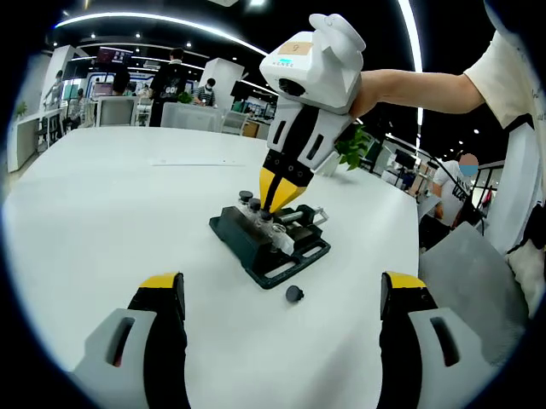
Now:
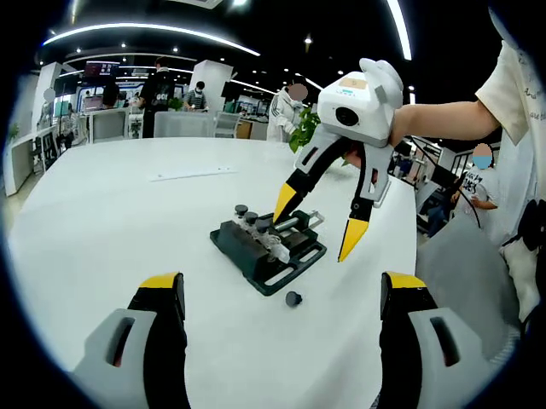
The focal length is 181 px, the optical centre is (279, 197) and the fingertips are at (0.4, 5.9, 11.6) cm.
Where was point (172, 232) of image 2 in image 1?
[171, 216]
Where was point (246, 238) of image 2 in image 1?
[248, 225]
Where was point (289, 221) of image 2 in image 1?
[293, 214]
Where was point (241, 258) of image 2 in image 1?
[240, 247]
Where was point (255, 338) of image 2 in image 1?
[251, 334]
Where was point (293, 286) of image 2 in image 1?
[295, 281]
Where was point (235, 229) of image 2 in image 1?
[237, 215]
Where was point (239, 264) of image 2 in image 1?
[238, 253]
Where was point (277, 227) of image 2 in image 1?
[281, 218]
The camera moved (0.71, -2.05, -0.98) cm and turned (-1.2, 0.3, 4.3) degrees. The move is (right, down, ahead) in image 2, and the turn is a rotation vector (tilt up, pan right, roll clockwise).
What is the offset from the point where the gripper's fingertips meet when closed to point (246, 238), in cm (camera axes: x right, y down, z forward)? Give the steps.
Same point in image 1: (248, 225)
Lens distortion: small
Corrected for the turn = (248, 225) rotated by (1.2, -0.3, -4.3) degrees = (249, 223)
Parallax in y = 223 - 238 = -15 px
Pixels from centre = 223 - 197 = 26 px
Depth = (focal length * move down - pixels from centre * move ahead) / parallax = (181 * (-2.05) - 26 * (-0.98)) / (-15) = (-371.05 - (-25.48)) / (-15) = -345.57 / (-15) = 23.0 cm
Right of the camera ≈ -4.4 cm
Down from the camera ≈ 5.4 cm
From the fingertips = (right, down, depth) - fingertips = (-4.4, 5.4, 23.0) - (0.4, 5.9, 11.6) = (-4.8, -0.5, 11.4) cm
Between the fingers? no
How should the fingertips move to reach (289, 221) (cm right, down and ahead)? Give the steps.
Same point in image 1: (293, 214)
Lens distortion: small
Corrected for the turn = (293, 214) rotated by (1.2, -0.3, -4.3) degrees = (293, 209)
Parallax in y = 209 - 221 = -12 px
Pixels from centre = 209 - 197 = 12 px
Depth = (focal length * move down - pixels from centre * move ahead) / parallax = (181 * (-2.05) - 12 * (-0.98)) / (-12) = (-371.05 - (-11.76)) / (-12) = -359.29 / (-12) = 29.9 cm
Right of the camera = (x - centre x) * depth / focal length = (289 - 279) * 29.9 / 181 = 1.7 cm
Down from the camera = (y - centre y) * depth / focal length = (221 - 197) * 29.9 / 181 = 4.0 cm
From the fingertips = (right, down, depth) - fingertips = (1.7, 4.0, 29.9) - (0.4, 5.9, 11.6) = (1.3, -1.9, 18.3) cm
Between the fingers? no
